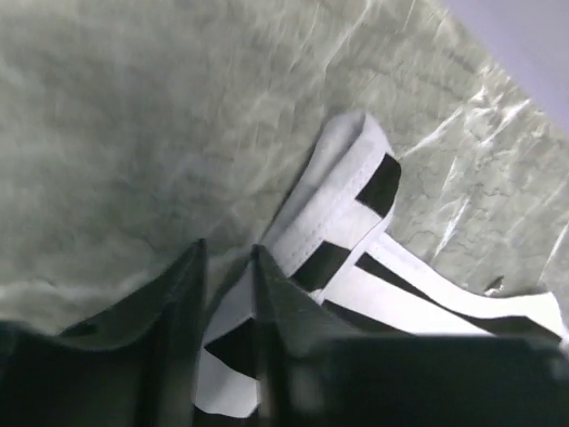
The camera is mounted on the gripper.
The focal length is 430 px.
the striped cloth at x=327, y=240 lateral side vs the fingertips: right
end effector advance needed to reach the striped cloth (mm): 5
